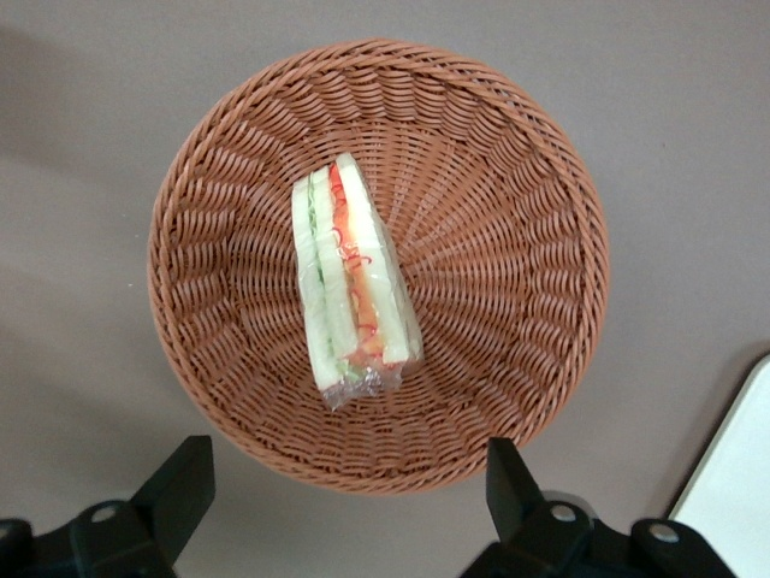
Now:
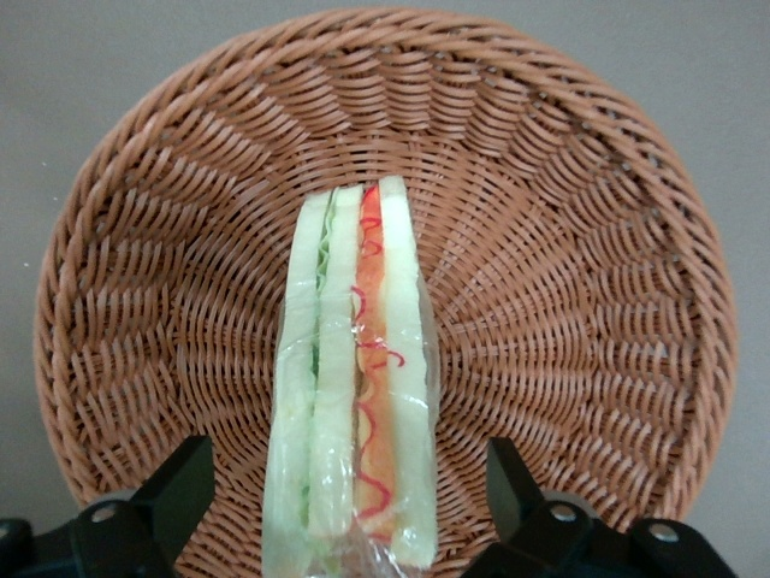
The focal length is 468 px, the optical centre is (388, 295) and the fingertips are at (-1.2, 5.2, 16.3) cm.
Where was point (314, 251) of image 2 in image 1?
[306, 214]
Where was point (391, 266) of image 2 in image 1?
[353, 208]
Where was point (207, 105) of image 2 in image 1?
[216, 144]
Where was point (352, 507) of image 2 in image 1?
[356, 340]
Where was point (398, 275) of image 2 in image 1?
[358, 212]
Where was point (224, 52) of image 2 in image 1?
[217, 109]
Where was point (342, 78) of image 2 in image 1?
[292, 102]
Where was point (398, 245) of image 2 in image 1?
[355, 195]
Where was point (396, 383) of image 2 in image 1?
[368, 271]
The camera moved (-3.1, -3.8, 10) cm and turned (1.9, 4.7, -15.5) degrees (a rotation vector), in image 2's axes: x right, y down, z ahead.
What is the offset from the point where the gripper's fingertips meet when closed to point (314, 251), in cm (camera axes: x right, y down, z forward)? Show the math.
Same point in image 1: (306, 214)
Lens distortion: small
Corrected for the turn = (306, 214) rotated by (-1.9, -4.7, 15.5) degrees = (290, 204)
Disparity in y = 204 - 251 = -47 px
Pixels from centre = 204 - 295 = -91 px
Depth = (focal length * move down - pixels from centre * move ahead) / disparity = (468 * (-3.8) - (-91) * 10) / (-47) = (-1778.4 - (-910)) / (-47) = -868.4 / (-47) = 18.5 cm
Right of the camera = (x - centre x) * depth / focal length = (314 - 388) * 18.5 / 468 = -2.9 cm
Down from the camera = (y - centre y) * depth / focal length = (251 - 295) * 18.5 / 468 = -1.7 cm
Offset = (right, down, depth) - fingertips = (-2.9, -1.7, 18.5) - (-1.2, 5.2, 16.3) = (-1.7, -6.9, 2.2) cm
Would closing now pinch that exact spot? no
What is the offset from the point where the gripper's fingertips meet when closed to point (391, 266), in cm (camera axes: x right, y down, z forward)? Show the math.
Same point in image 1: (353, 208)
Lens distortion: small
Corrected for the turn = (353, 208) rotated by (-1.9, -4.7, 15.5) degrees = (337, 212)
Disparity in x = 337 - 391 = -54 px
Pixels from centre = 337 - 388 = -51 px
Depth = (focal length * move right - pixels from centre * move ahead) / disparity = (468 * (-3.1) - (-51) * 10) / (-54) = (-1450.8 - (-510)) / (-54) = -940.8 / (-54) = 17.4 cm
Right of the camera = (x - centre x) * depth / focal length = (391 - 388) * 17.4 / 468 = 0.1 cm
Down from the camera = (y - centre y) * depth / focal length = (266 - 295) * 17.4 / 468 = -1.1 cm
Offset = (right, down, depth) - fingertips = (0.1, -1.1, 17.4) - (-1.2, 5.2, 16.3) = (1.3, -6.3, 1.1) cm
Would closing now pinch that exact spot? no
